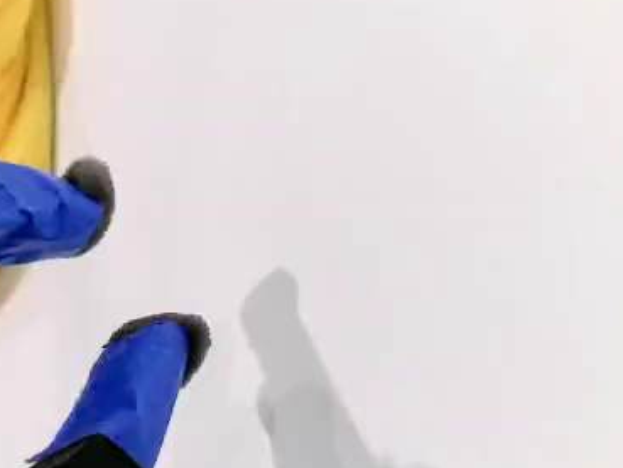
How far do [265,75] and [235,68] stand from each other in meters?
0.01

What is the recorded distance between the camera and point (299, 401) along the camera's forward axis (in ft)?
0.50

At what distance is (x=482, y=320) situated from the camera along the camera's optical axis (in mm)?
130

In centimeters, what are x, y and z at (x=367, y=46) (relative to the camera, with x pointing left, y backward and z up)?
(-1.1, -15.7, 3.8)

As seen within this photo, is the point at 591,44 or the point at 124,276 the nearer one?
the point at 591,44

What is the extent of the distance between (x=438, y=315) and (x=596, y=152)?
0.121 feet

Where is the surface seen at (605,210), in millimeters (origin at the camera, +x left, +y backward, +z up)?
(-43, -118, 3)

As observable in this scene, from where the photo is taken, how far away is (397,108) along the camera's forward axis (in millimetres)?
149

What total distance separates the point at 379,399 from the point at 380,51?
0.07 metres

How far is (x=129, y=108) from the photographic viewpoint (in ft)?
0.71

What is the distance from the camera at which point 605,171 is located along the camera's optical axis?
0.12 m

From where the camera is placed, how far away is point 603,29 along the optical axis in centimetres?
12.2

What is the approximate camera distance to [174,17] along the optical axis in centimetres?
20.9

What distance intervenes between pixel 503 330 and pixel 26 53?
209 millimetres

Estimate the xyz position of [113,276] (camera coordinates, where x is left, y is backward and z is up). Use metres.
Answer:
(0.055, -0.208, -0.012)

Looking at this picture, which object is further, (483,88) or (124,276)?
(124,276)

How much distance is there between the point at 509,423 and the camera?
0.407ft

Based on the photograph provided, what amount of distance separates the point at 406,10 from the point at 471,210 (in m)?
0.04

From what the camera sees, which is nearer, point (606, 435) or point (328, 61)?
point (606, 435)

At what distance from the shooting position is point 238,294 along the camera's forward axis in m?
0.17

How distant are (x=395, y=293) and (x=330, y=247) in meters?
0.02
